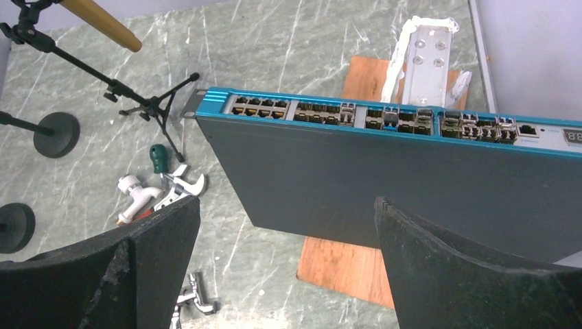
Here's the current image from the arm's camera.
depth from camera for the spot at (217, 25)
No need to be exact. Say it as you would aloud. sixty-eight centimetres
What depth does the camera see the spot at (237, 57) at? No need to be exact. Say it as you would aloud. sixty-five centimetres
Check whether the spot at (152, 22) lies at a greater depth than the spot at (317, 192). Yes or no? yes
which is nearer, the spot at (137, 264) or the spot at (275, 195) the spot at (137, 264)
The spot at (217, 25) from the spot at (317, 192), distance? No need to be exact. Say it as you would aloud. fifty-one centimetres
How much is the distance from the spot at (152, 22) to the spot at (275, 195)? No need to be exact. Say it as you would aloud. fifty-eight centimetres
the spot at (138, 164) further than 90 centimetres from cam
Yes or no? no
